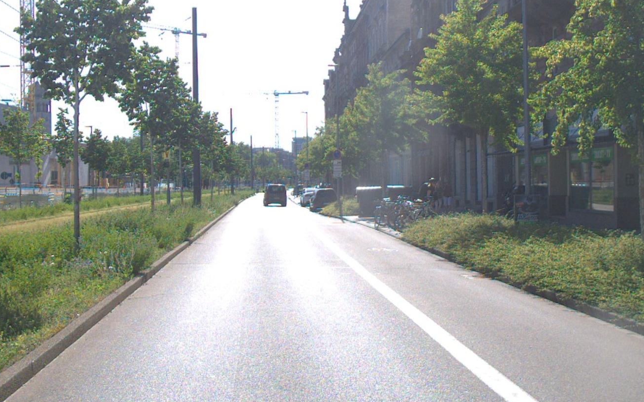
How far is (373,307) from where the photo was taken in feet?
35.2

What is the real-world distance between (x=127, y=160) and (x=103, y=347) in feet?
221

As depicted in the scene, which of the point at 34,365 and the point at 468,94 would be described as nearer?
the point at 34,365

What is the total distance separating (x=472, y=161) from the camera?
43.8 metres

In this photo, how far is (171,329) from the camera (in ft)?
28.1

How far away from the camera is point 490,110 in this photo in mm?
23958

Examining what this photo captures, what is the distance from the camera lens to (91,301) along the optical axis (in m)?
9.45

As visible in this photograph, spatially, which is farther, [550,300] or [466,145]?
[466,145]

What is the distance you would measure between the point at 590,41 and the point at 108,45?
8703mm

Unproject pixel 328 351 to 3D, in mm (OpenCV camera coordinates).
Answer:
(65, 1376, 7678)

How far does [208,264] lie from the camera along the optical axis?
16.0 m

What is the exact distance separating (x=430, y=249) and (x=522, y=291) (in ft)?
25.9

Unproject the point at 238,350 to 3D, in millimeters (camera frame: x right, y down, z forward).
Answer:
(-810, 1386, 7729)

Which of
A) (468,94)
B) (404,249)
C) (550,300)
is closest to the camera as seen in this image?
(550,300)

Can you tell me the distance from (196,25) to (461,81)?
1761 centimetres

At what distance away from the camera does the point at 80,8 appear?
42.6 feet

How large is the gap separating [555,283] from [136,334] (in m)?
6.79

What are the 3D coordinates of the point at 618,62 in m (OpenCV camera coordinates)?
(5.07, -2.28, 13.91)

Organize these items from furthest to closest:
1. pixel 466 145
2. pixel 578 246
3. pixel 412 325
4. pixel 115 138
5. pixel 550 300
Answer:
pixel 115 138 → pixel 466 145 → pixel 578 246 → pixel 550 300 → pixel 412 325

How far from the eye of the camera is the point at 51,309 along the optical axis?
872 cm

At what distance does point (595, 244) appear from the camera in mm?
13487

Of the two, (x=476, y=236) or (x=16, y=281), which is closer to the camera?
(x=16, y=281)

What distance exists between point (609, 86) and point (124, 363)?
10.7m
